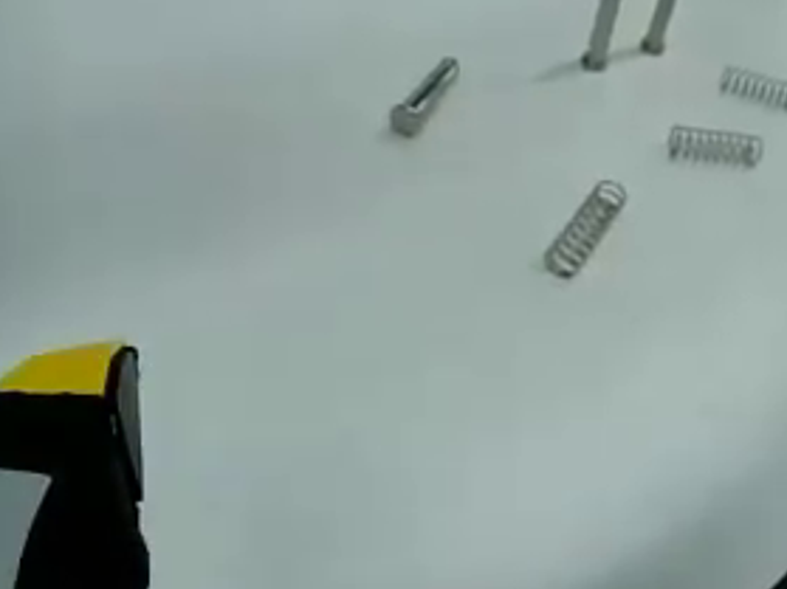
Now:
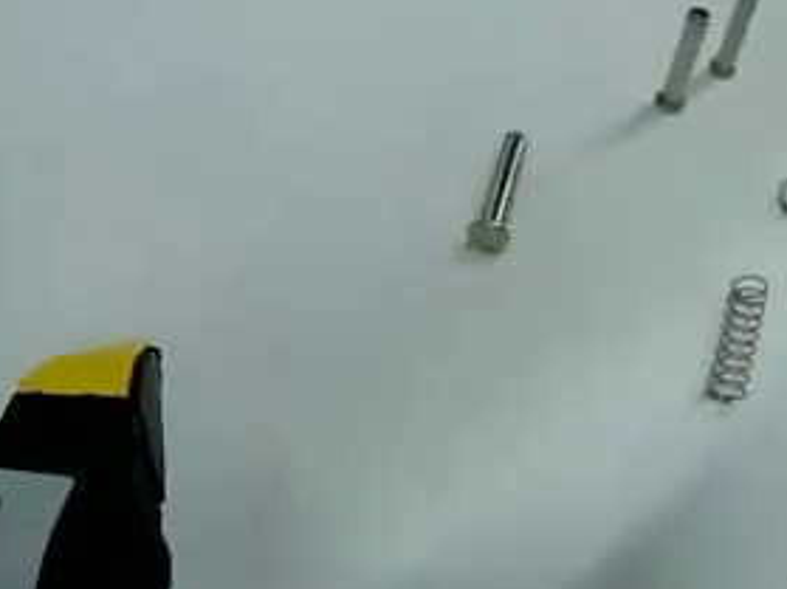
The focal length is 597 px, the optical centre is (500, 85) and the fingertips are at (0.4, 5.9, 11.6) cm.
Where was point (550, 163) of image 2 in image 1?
[475, 87]
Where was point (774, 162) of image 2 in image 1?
[672, 114]
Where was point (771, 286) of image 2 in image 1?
[628, 193]
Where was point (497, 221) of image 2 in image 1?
[417, 110]
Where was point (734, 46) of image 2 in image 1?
[661, 25]
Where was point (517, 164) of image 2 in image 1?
[446, 81]
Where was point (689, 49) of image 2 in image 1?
[608, 14]
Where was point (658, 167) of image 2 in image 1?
[567, 106]
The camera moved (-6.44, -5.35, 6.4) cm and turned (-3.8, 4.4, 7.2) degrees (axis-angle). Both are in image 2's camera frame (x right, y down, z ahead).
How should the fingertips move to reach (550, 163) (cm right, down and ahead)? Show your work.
Match in image 1: (475, 87)
Lens distortion: small
Without the rotation = (475, 87) rotated by (3.8, -4.4, -7.2) degrees = (427, 53)
Disparity in x = 427 - 550 = -123 px
Pixels from centre = 427 - 500 = -73 px
Depth = (focal length * move right - pixels from centre * move ahead) / disparity = (597 * (-6.44) - (-73) * 6.4) / (-123) = (-3844.68 - (-467.2)) / (-123) = -3377.48 / (-123) = 27.5 cm
Right of the camera = (x - centre x) * depth / focal length = (550 - 500) * 27.5 / 597 = 2.3 cm
Down from the camera = (y - centre y) * depth / focal length = (163 - 85) * 27.5 / 597 = 3.6 cm
Offset = (right, down, depth) - fingertips = (2.3, 3.6, 27.5) - (0.4, 5.9, 11.6) = (1.9, -2.3, 15.9) cm
Between the fingers? no
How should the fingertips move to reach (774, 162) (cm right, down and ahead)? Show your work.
Match in image 1: (672, 114)
Lens distortion: too large to triangulate
Depth by eye ≈ 28.1 cm
Right of the camera ≈ 14.0 cm
Down from the camera ≈ 3.9 cm
Offset = (right, down, depth) - fingertips = (14.0, 3.9, 28.1) - (0.4, 5.9, 11.6) = (13.6, -2.0, 16.5) cm
Between the fingers? no
